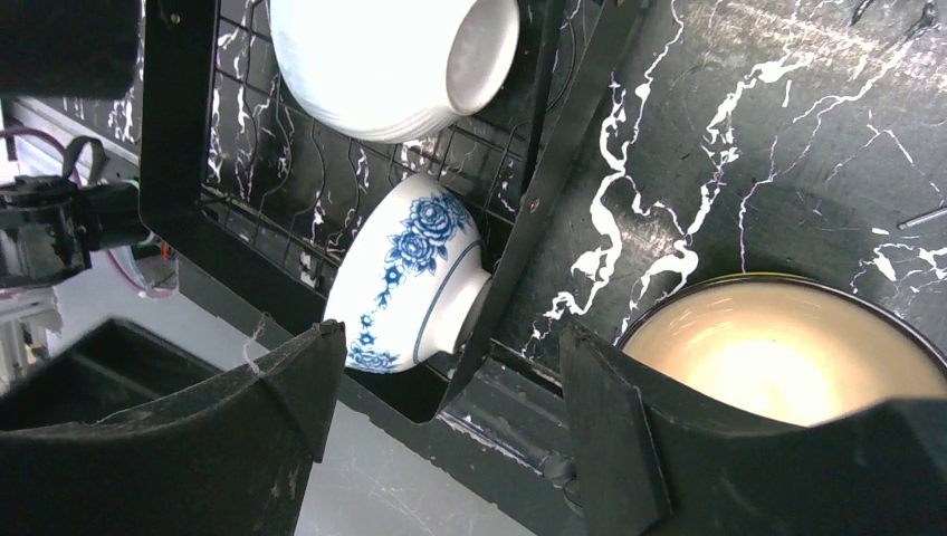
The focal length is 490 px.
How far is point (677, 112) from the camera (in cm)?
24.1
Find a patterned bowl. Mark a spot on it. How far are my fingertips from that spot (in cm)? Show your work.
Where the fingertips would meet: at (448, 330), depth ≈ 14.9 cm
Patterned bowl: at (409, 287), depth ≈ 22.5 cm
Ahead = object depth - fingertip depth = 22.5 - 14.9 = 7.6 cm
Right of the fingertips ≈ -2.2 cm
Down from the fingertips ≈ -1.1 cm
Total distance = √(ahead² + right² + down²) = √(7.6² + (-2.2)² + (-1.1)²) = 8.0 cm
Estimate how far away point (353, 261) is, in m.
0.219
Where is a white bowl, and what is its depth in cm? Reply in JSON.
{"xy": [392, 66], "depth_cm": 19.0}
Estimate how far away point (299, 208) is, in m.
0.391
